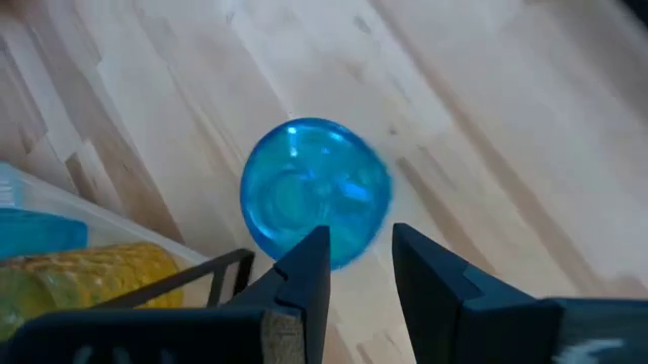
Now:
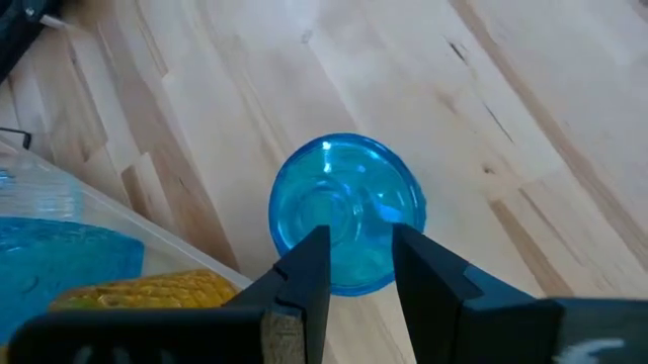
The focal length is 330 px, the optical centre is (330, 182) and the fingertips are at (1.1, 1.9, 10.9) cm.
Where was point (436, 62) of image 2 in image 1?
[346, 37]
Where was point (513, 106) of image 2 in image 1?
[410, 72]
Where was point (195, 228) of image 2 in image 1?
[140, 207]
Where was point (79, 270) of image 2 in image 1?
[17, 247]
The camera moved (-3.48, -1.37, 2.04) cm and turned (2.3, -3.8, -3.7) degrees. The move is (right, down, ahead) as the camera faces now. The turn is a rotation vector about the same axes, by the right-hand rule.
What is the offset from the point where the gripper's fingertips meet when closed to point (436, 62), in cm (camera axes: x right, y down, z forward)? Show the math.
Match in image 1: (346, 37)
Lens distortion: small
With the camera's turn undone = (346, 37) rotated by (-2.3, 3.8, 3.7) degrees = (376, 54)
Parallax in x = 376 - 436 = -60 px
Pixels from centre = 376 - 330 = 46 px
Depth = (focal length · move right - pixels from centre · move ahead) / parallax = (330 · (-3.48) - 46 · 2.04) / (-60) = (-1148.4 - 93.84) / (-60) = -1242.24 / (-60) = 20.7 cm
Right of the camera = (x - centre x) · depth / focal length = (436 - 330) · 20.7 / 330 = 6.6 cm
Down from the camera = (y - centre y) · depth / focal length = (62 - 182) · 20.7 / 330 = -7.5 cm
From the fingertips = (right, down, depth) - fingertips = (6.6, -7.5, 20.7) - (1.1, 1.9, 10.9) = (5.5, -9.4, 9.8) cm
Would closing now pinch that exact spot? no
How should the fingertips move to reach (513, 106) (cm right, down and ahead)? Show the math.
Match in image 1: (410, 72)
Lens distortion: small
With the camera's turn undone = (410, 72) rotated by (-2.3, 3.8, 3.7) degrees = (439, 91)
Parallax in x = 439 - 513 = -74 px
Pixels from centre = 439 - 330 = 109 px
Depth = (focal length · move right - pixels from centre · move ahead) / parallax = (330 · (-3.48) - 109 · 2.04) / (-74) = (-1148.4 - 222.36) / (-74) = -1370.76 / (-74) = 18.5 cm
Right of the camera = (x - centre x) · depth / focal length = (513 - 330) · 18.5 / 330 = 10.3 cm
Down from the camera = (y - centre y) · depth / focal length = (106 - 182) · 18.5 / 330 = -4.3 cm
From the fingertips = (right, down, depth) - fingertips = (10.3, -4.3, 18.5) - (1.1, 1.9, 10.9) = (9.2, -6.2, 7.6) cm
Would closing now pinch that exact spot? no
